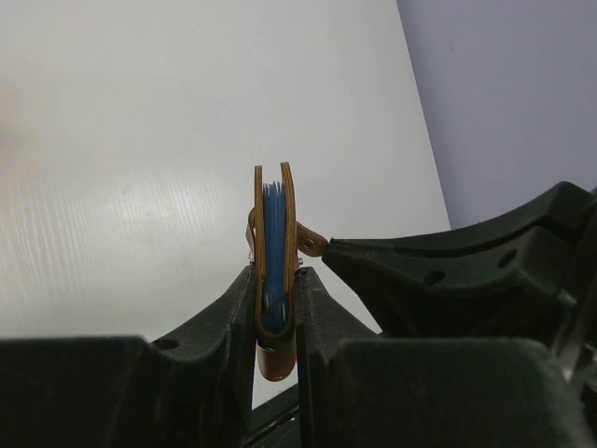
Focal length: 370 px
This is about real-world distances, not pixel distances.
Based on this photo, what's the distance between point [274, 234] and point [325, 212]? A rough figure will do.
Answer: I'd say 39 cm.
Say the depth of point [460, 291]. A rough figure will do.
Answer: Point [460, 291] sits about 12 cm away.
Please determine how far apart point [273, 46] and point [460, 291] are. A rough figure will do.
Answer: It comes to 48 cm.
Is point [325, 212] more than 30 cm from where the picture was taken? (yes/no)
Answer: Yes
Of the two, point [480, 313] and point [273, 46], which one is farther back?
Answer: Point [273, 46] is the more distant one.
